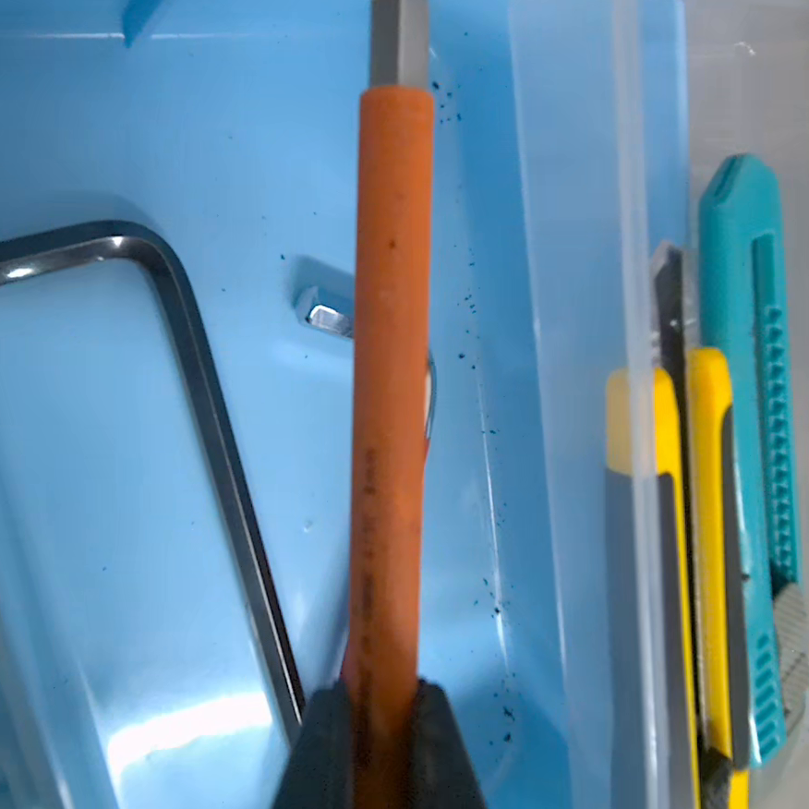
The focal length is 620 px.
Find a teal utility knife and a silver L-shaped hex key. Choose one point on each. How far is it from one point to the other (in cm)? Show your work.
Teal utility knife: at (738, 205), depth ≈ 13.2 cm
Silver L-shaped hex key: at (86, 243), depth ≈ 13.8 cm
Gap in the image plane ≈ 14.1 cm
Depth gap = 13.8 − 13.2 = 0.6 cm
Distance = √(gap in the image plane² + depth gap²) = √(14.1² + 0.6²) = 14.1 cm
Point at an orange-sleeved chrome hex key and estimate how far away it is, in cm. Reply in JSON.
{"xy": [400, 101], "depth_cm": 8.1}
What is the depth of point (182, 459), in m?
0.158
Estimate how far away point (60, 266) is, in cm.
13.7
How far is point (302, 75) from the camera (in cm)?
16.2
